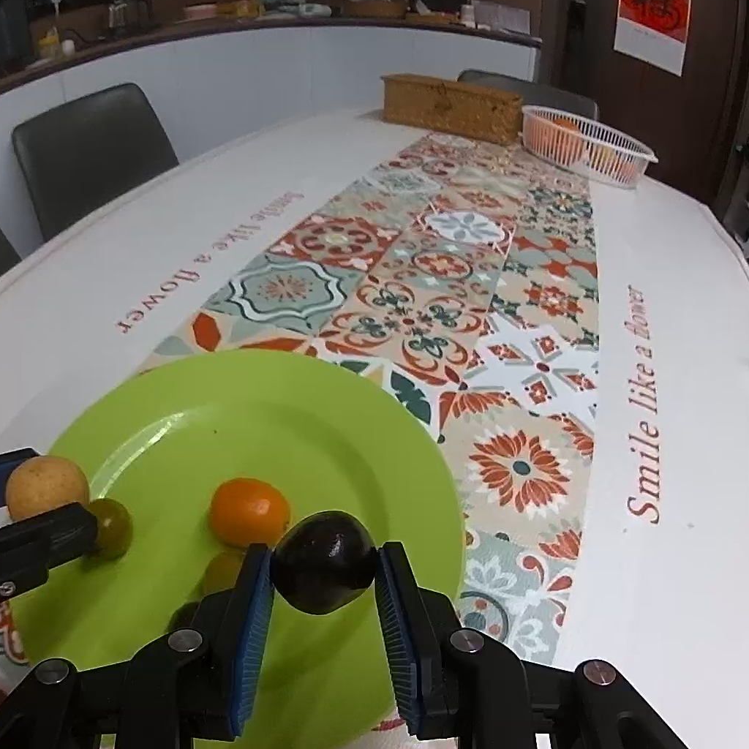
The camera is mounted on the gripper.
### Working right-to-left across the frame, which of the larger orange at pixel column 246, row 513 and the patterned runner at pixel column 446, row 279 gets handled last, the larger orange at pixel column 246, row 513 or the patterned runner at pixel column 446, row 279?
the larger orange

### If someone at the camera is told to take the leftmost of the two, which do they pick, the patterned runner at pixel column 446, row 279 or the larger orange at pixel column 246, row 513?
the larger orange

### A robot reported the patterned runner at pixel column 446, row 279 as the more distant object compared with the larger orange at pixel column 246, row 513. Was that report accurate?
yes

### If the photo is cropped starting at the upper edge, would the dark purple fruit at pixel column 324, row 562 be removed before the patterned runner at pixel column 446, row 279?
no

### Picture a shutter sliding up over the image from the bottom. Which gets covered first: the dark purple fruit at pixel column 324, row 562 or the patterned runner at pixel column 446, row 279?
the dark purple fruit

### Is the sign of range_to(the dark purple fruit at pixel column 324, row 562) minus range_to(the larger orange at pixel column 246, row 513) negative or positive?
negative

